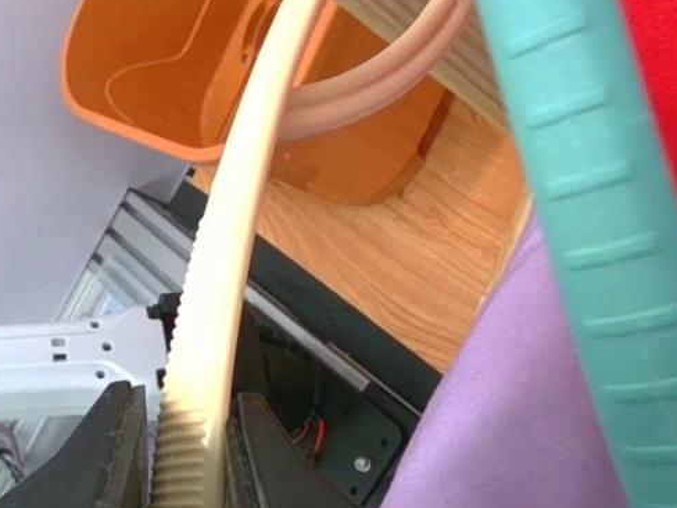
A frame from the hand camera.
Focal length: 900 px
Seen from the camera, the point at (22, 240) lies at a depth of 83.2 centimetres.
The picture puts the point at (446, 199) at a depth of 65.8 centimetres.
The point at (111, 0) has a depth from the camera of 74.2 centimetres.
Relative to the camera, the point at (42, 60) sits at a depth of 76.7 centimetres.
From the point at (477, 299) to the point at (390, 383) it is 8.6 centimetres.
